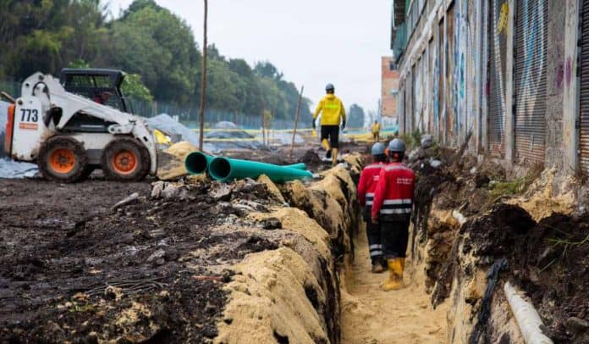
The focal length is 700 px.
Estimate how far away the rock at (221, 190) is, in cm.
748.4
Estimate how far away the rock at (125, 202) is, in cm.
777.3
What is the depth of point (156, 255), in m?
4.95
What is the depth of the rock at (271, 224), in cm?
598.4
